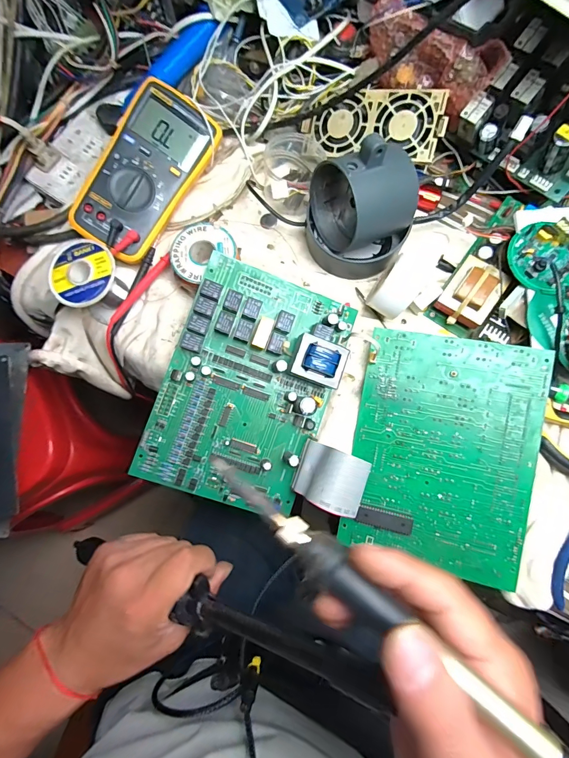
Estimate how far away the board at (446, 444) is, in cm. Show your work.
Edge pixels: (470, 338), (433, 564)
Actual span ≈ 21.4 cm
Span in the image = √((470 − 433)² + (564 − 338)²) = 229 px
Focal length ≈ 370 px
Distance from the camera = focal length × actual span ÷ span in the image = 370 × 21.4 ÷ 229 = 34.6 cm
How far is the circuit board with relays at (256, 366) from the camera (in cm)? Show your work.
Edge pixels: (289, 282), (206, 499)
Actual span ≈ 22.0 cm
Span in the image = √((289 − 206)² + (499 − 282)²) = 232 px
Distance from the camera = focal length × actual span ÷ span in the image = 370 × 22.0 ÷ 232 = 35.1 cm
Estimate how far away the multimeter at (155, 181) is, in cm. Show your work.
Edge pixels: (180, 92), (87, 239)
Actual span ≈ 18.6 cm
Span in the image = √((180 − 87)² + (239 − 92)²) = 174 px
Distance from the camera = focal length × actual span ÷ span in the image = 370 × 18.6 ÷ 174 = 39.6 cm
